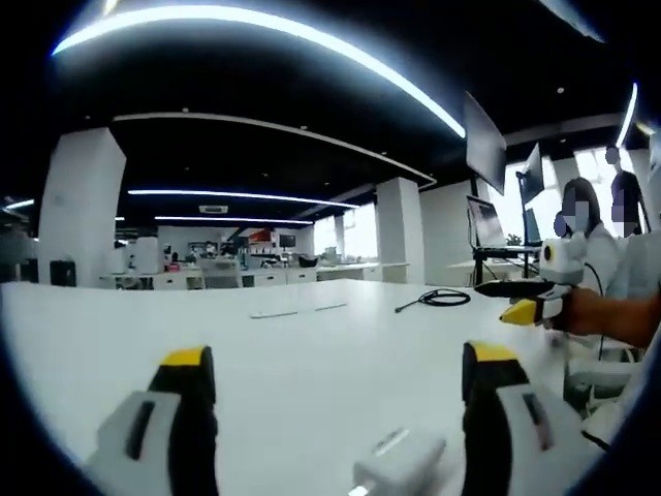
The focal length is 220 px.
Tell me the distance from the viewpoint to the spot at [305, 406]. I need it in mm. It's 169 millimetres away.
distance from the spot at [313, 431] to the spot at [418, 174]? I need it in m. Looks like 5.075 metres.
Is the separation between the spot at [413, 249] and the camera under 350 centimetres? No.
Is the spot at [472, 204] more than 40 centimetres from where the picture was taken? Yes.
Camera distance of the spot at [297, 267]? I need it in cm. I'd estimate 374.8 centimetres.
